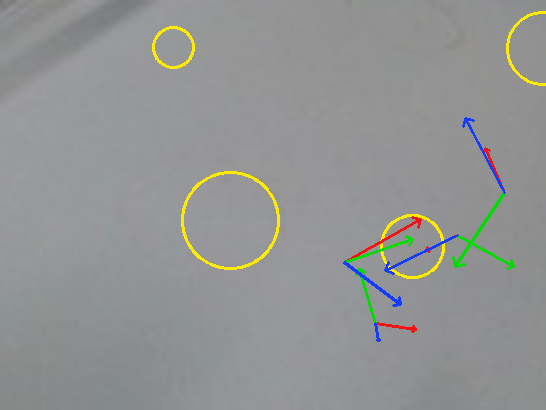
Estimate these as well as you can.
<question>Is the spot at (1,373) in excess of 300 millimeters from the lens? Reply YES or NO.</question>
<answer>NO</answer>
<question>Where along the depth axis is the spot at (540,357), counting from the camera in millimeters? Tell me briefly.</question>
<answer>Looks like 187 millimeters.</answer>
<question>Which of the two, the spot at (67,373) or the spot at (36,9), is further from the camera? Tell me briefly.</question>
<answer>That would be the spot at (36,9).</answer>
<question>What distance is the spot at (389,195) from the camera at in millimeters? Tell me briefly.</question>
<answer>Maybe 218 millimeters.</answer>
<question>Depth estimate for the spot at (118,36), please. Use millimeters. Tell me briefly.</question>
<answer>Somewhere near 248 millimeters.</answer>
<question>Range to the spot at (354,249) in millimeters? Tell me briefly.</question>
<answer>Roughly 202 millimeters from the viewpoint.</answer>
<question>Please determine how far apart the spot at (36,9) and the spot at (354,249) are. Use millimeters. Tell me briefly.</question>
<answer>Just about 124 millimeters.</answer>
